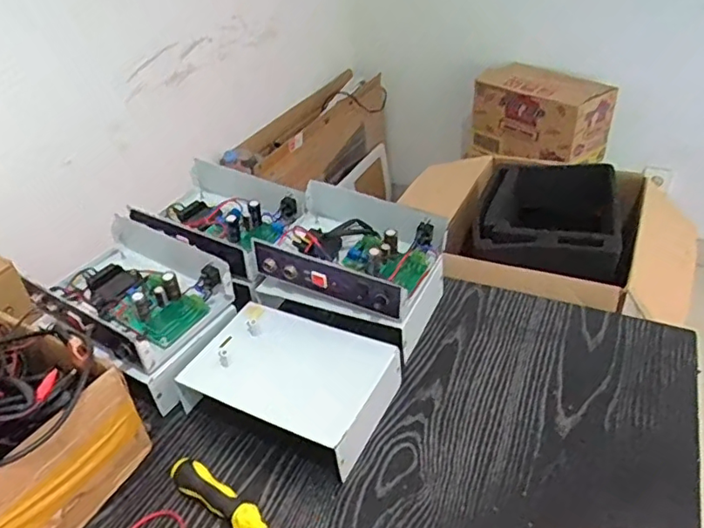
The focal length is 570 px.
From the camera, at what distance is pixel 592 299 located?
30.51 inches

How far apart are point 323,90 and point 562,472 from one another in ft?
5.065

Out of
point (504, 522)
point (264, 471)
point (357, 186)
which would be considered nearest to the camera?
point (504, 522)

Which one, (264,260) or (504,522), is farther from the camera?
(264,260)

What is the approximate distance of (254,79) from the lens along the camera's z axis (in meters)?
1.726

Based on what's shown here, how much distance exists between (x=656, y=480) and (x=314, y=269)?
0.415m

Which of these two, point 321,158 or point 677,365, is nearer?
point 677,365

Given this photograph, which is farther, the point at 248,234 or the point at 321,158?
the point at 321,158

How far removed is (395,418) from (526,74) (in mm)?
1506

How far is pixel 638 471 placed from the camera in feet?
1.876

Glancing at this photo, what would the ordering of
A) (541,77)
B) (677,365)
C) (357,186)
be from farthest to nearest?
(357,186) > (541,77) > (677,365)

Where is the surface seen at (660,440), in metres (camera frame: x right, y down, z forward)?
(0.321, 0.183, 0.592)

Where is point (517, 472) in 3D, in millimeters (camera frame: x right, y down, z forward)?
(166, 209, 572)

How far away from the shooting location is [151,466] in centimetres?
60.8

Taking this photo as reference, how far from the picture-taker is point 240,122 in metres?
1.735

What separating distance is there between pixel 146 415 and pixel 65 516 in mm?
140

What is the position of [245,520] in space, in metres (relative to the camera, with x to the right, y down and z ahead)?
(-0.099, 0.237, 0.531)

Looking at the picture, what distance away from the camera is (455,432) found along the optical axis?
61.3cm

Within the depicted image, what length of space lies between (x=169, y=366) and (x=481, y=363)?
36.2 cm

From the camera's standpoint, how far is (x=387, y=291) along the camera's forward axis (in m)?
0.640

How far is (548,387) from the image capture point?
0.655 m

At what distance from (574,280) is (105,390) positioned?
0.604 m

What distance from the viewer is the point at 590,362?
679mm
